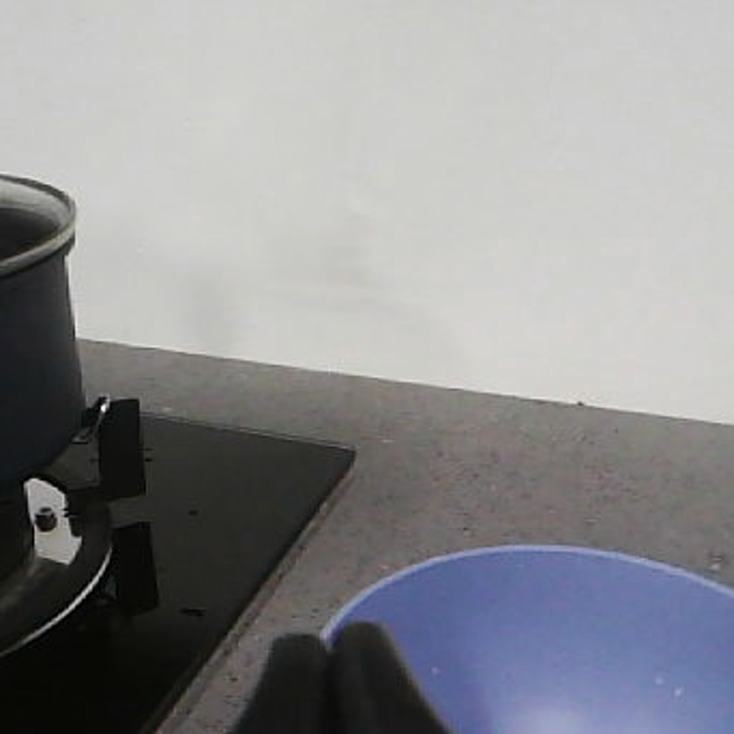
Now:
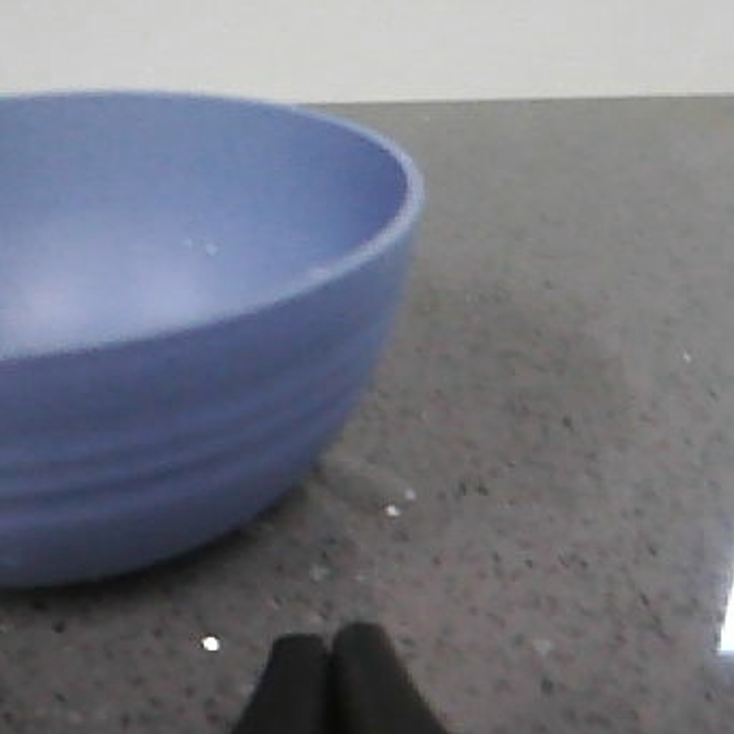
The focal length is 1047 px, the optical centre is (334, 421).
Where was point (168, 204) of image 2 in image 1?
[647, 648]
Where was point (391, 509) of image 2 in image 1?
out of view
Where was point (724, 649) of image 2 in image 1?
out of view
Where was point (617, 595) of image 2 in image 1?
out of view
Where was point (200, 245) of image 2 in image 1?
[669, 688]
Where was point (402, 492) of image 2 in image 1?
out of view
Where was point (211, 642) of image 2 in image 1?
out of view
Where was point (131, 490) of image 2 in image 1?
out of view
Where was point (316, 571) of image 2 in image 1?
out of view
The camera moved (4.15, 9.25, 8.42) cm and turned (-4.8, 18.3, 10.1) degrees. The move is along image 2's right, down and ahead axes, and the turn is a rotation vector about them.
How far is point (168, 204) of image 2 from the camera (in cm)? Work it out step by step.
Match in image 1: (647, 648)
Lens distortion: small
Without the rotation = (647, 648) rotated by (4.8, -18.3, -10.1) degrees = (329, 523)
Parallax in y = 523 - 204 = 319 px
Pixels from centre = 523 - 421 = 102 px
Depth = (focal length · move down - pixels from centre · move ahead) / parallax = (1047 · 9.25 - 102 · 8.42) / 319 = (9684.75 - 858.84) / 319 = 8825.91 / 319 = 27.7 cm
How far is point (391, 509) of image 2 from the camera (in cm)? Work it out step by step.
Match in image 1: out of view, so can't triangulate
Depth by eye ≈ 23.5 cm
